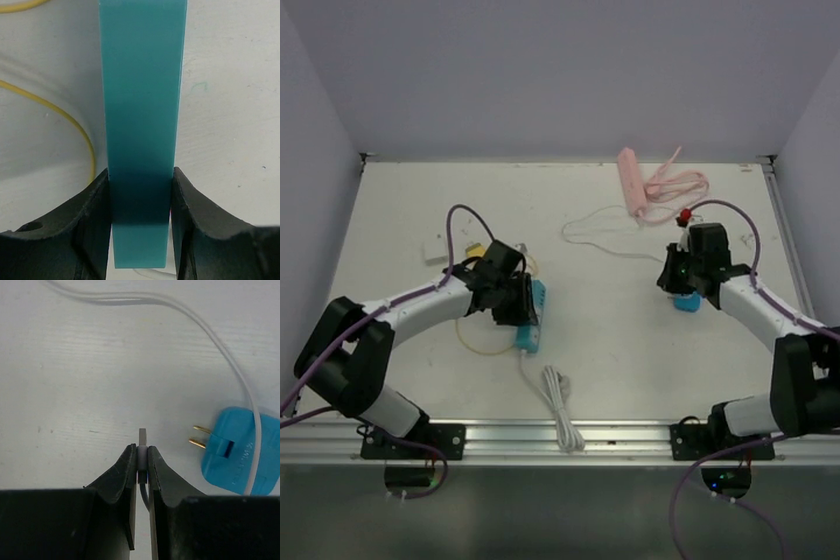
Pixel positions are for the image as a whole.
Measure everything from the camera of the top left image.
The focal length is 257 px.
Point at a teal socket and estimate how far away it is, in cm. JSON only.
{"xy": [142, 66], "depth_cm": 10.0}
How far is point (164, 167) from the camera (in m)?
0.119
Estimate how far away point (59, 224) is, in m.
0.072
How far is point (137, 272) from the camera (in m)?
0.249
